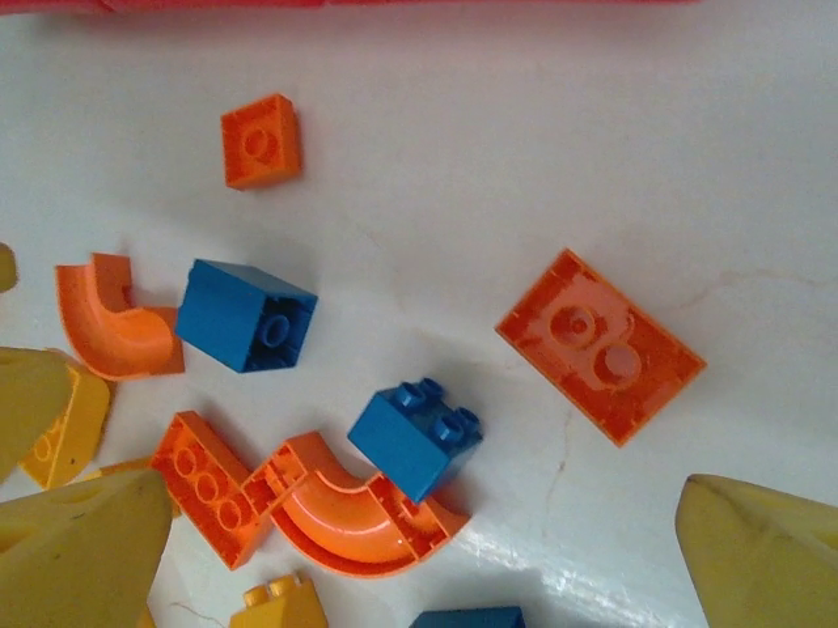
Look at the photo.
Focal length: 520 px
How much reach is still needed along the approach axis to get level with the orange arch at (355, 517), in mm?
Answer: ~63 mm
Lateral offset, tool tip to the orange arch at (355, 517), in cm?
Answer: 2.4 cm to the left
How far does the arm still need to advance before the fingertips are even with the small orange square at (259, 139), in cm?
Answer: ~15.6 cm
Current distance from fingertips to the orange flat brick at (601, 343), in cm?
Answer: ~7.4 cm
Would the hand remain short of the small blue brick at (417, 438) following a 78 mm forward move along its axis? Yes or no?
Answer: no
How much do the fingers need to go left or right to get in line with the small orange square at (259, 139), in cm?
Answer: 6.9 cm to the left
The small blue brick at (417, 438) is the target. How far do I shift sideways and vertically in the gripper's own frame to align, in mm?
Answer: 2 mm to the left, 30 mm down
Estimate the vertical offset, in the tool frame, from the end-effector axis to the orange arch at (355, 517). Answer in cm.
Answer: 7.7 cm down
